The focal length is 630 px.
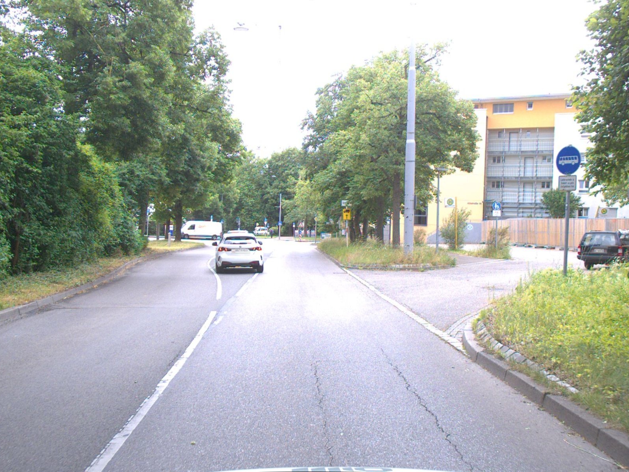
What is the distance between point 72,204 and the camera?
724 inches

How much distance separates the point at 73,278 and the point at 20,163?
134 inches

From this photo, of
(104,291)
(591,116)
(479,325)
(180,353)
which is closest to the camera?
(591,116)

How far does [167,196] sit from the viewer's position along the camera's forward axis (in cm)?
4444

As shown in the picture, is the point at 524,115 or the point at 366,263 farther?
the point at 524,115

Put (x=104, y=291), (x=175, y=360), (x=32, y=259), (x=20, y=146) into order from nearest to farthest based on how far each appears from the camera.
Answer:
(x=175, y=360)
(x=20, y=146)
(x=104, y=291)
(x=32, y=259)

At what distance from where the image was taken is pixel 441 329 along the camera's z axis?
1041 centimetres

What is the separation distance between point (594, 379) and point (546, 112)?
6751cm

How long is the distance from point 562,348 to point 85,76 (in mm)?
15082

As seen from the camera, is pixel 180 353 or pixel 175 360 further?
pixel 180 353

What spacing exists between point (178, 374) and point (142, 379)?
1.28ft

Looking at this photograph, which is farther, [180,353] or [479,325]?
[479,325]

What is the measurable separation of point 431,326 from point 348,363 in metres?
3.31

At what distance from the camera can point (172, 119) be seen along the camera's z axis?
2237cm

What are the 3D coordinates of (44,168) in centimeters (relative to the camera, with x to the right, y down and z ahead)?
(-674, -159, 1579)

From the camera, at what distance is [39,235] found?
16370 millimetres

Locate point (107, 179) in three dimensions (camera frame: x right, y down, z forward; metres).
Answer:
(-8.70, -2.28, 26.61)

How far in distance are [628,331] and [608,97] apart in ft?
8.97

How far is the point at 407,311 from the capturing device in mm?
12668

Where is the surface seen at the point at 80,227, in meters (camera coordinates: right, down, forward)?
(-7.59, -0.26, 20.48)

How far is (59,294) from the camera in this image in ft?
46.6

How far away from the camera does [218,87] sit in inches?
909

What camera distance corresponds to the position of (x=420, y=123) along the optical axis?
28.6 m
